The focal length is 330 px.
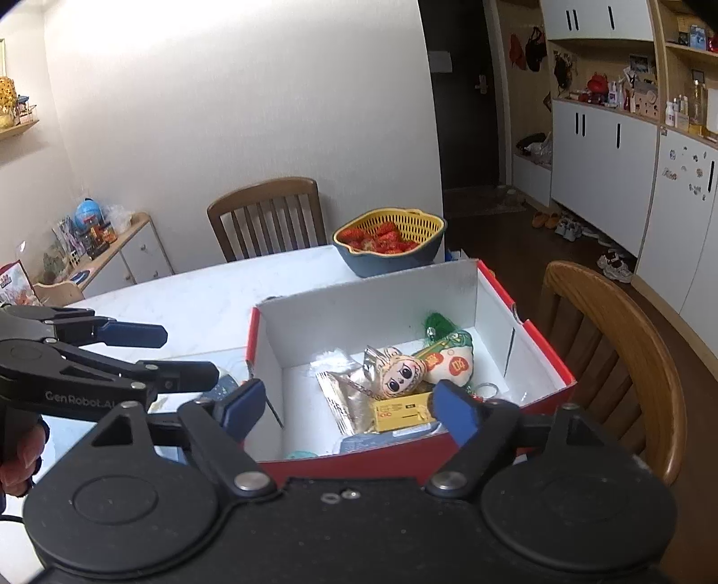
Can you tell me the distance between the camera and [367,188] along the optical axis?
1332 mm

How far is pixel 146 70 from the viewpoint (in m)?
0.894

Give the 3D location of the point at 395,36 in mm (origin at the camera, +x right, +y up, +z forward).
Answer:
(164, 1031, 957)

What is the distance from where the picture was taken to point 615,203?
1486mm

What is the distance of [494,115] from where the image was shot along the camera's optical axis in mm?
2490

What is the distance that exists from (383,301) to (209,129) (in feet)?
3.793

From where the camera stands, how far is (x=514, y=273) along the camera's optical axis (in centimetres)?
179.3

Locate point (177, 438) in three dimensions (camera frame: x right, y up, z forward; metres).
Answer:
(-0.048, -0.036, 0.077)

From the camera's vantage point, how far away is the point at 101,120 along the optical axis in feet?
3.160

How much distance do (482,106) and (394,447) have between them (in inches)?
123.49

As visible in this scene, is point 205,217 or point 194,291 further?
point 205,217

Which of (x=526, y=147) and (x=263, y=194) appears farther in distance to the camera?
(x=526, y=147)

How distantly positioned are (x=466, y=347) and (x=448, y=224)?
223.1 cm

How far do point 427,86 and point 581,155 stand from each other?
4.421 feet

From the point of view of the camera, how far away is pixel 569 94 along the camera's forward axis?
1.650 m

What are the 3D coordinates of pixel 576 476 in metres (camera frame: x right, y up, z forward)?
(0.046, -0.034, 0.051)

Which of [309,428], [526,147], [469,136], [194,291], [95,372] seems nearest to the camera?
[95,372]

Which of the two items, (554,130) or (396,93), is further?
(554,130)

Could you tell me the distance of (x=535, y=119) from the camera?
2270 millimetres

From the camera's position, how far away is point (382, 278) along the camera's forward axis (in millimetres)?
391

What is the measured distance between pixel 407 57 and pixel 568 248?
1658 mm

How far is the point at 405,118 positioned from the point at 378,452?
4.230 feet

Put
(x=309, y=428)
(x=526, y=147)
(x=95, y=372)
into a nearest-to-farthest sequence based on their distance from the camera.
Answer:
1. (x=95, y=372)
2. (x=309, y=428)
3. (x=526, y=147)
